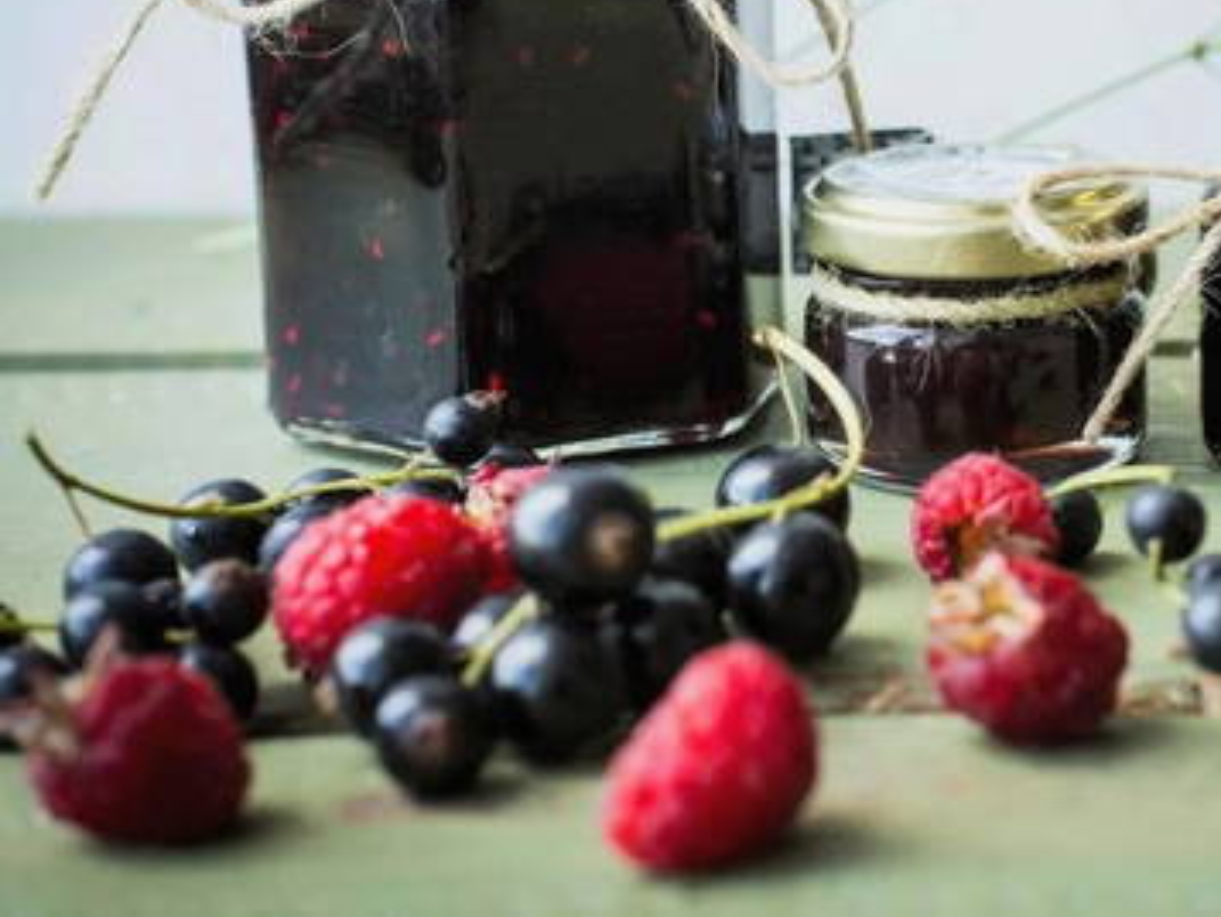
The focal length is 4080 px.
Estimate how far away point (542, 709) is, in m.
0.42
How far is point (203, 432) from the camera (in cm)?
55.2
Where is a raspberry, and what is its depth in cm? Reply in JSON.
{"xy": [138, 754], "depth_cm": 40.2}
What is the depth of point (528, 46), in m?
0.51
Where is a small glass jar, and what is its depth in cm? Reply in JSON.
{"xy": [507, 107], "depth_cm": 51.1}
